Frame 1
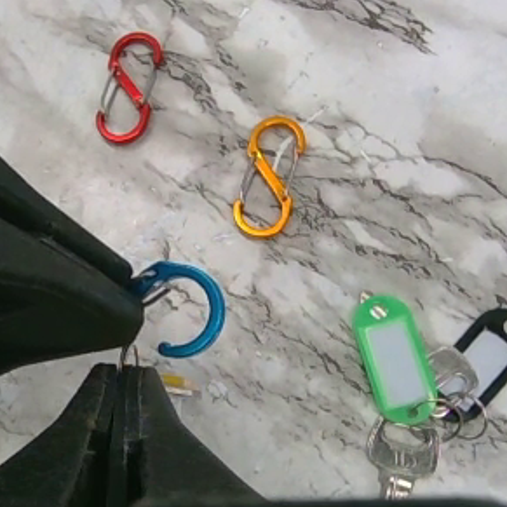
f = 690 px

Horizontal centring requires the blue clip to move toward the right.
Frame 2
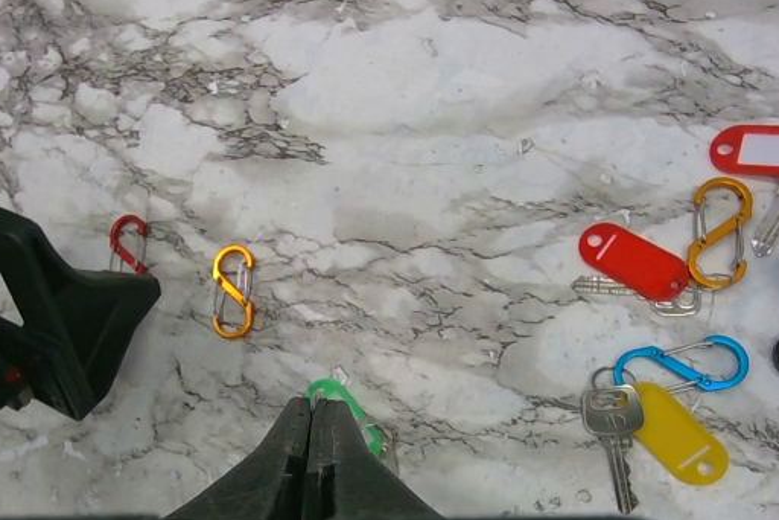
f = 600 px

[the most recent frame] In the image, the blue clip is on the right.
